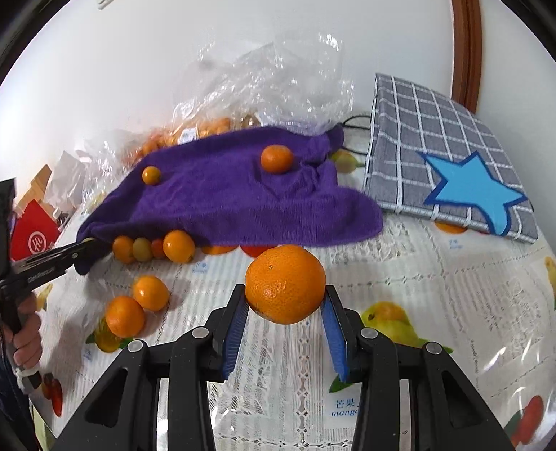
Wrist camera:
Prompt: Tell me by how much the blue star near (449,165) is farther from the camera than the spot at (191,388). (Unit: centimetres) Reply in plain English.
Response: Measured from the camera, the blue star near (449,165) sits behind the spot at (191,388) by 17.0 centimeters.

Prompt: Check whether the distance from the camera to the towel near (237,195) is below 40 centimeters. Yes or no?
Response: Yes

Prompt: When you look at this photo, can you tell me which of the two, the spot at (289,332) or the spot at (129,265), is positioned farther away from the camera that took it? Reply in plain English.
Response: Depth comparison of the spot at (289,332) and the spot at (129,265): the farther is the spot at (129,265).

